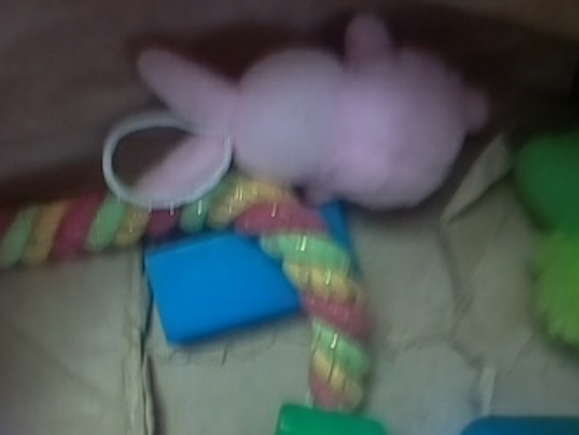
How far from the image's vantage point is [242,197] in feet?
0.521

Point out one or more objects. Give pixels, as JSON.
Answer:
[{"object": "rope toy", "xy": [315, 284]}]

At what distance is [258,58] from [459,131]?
0.181 ft

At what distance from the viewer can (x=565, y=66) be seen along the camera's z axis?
7.13 inches

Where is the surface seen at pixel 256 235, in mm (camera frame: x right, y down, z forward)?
(-9, 5, 170)

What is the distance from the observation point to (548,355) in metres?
0.179

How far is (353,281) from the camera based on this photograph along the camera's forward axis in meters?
0.158

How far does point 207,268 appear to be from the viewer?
16.9 centimetres

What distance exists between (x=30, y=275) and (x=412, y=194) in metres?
0.124

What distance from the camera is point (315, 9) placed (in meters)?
0.142

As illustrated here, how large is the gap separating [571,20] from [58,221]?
141 millimetres

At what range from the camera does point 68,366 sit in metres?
0.176

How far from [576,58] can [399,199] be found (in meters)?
0.070

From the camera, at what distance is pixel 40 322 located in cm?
17.9

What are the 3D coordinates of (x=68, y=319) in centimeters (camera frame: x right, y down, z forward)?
(-7.2, 3.3, 17.9)
